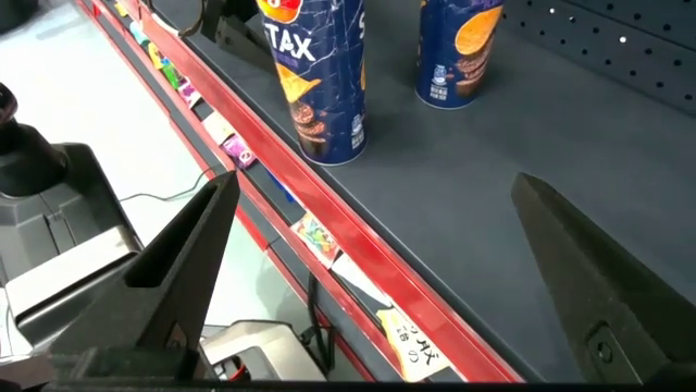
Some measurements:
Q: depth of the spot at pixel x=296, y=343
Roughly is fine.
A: 96 cm
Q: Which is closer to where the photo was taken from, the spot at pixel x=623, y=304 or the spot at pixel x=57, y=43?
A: the spot at pixel x=623, y=304
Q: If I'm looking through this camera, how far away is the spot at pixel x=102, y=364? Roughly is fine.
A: 6 cm
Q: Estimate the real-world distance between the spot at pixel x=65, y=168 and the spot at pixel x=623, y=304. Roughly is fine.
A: 64 cm
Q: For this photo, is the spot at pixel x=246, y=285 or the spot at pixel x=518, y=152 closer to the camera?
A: the spot at pixel x=518, y=152
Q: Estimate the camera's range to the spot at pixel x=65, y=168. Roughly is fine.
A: 51 cm
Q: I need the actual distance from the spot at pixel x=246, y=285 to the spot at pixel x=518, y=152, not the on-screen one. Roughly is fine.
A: 111 cm
